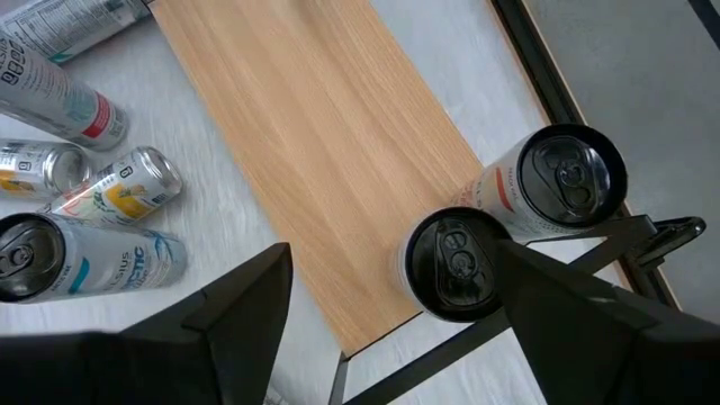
<question>To reach where the dark lid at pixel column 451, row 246 sits, must the light wooden board at pixel column 356, row 159 move closer to the camera or farther from the camera?</question>
<answer>closer</answer>
<question>If someone dragged the light wooden board at pixel column 356, row 159 to the black-topped can at pixel column 551, row 190, would that drag bring the object closer to the camera or farther from it?</question>
<answer>closer</answer>
<question>How do I get the pale can at pixel column 69, row 259 to the location of the black-topped can at pixel column 551, row 190? Answer in camera directions: left/right, up/down, forward/back. Use centimetres. Use signs: + is right and down and forward.</question>
<answer>(+27.2, -4.1, -4.3)</answer>
<question>Looking at the picture, is the light wooden board at pixel column 356, row 159 down or up from the dark lid? Just say which.</question>
<answer>up</answer>
<question>For the gripper to line itself up with the light wooden board at pixel column 356, row 159, does it need to move left or right?</question>
<answer>left</answer>
<question>Would you say the dark lid sits to the right of the claw?</question>
<answer>Yes.</answer>
